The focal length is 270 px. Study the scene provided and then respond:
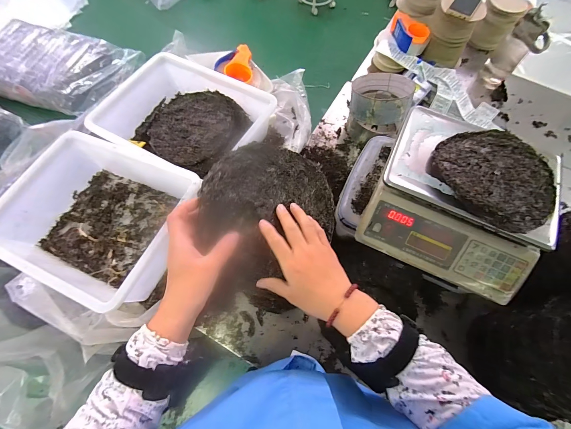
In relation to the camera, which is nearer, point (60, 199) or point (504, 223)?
point (504, 223)

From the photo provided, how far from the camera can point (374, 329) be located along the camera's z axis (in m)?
0.29

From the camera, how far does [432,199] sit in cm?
52.7

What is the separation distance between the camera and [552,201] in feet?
1.69

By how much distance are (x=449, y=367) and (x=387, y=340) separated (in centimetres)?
6.7

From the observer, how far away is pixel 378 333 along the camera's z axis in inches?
11.27

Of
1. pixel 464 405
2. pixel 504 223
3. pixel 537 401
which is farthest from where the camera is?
pixel 537 401

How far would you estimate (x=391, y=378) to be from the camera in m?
0.29

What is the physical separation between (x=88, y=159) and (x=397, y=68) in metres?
1.12

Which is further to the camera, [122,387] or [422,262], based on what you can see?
[422,262]

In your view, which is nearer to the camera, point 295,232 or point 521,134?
point 295,232

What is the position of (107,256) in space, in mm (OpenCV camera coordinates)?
(-381, 90, 580)

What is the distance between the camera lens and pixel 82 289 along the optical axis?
0.46 meters

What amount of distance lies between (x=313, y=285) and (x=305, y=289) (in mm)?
12

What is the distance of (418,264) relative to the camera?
1.848ft

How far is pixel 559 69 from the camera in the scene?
127.1 cm

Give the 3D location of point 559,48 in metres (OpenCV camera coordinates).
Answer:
(1.295, -0.782, 1.250)

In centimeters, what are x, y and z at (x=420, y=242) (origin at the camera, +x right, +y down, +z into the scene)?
(28.6, 5.9, 55.7)

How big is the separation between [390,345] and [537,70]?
68.68 inches

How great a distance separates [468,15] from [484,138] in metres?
0.63

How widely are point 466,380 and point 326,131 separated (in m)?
0.84

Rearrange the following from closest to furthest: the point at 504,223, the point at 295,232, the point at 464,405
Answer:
the point at 464,405, the point at 295,232, the point at 504,223

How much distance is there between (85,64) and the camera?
189.7 centimetres
